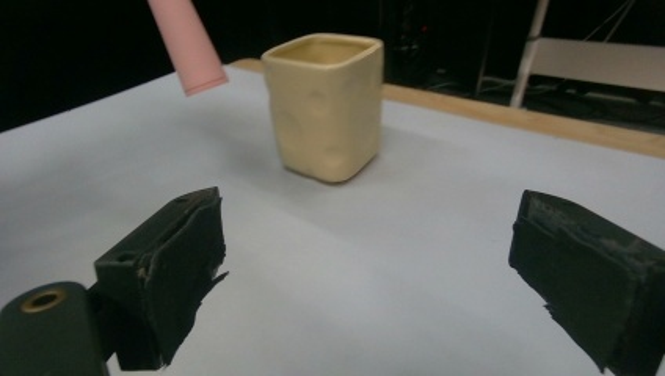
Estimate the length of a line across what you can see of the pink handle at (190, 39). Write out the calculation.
Actual size ≈ 2.7 cm
Edges: (167, 49), (207, 33)
Size in the image = sqrt((207 - 167)^2 + (49 - 33)^2) = 43 px
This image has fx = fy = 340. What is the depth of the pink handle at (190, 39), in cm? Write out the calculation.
Distance = focal length * actual size / size in the image = 340 * 2.7 / 43 = 21.3 cm
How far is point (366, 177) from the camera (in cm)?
32.2
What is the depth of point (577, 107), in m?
1.702
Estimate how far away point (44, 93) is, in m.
0.719
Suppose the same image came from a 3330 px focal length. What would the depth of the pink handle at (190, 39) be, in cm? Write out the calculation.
Distance = focal length * actual size / size in the image = 3330 * 2.7 / 43 = 209.1 cm
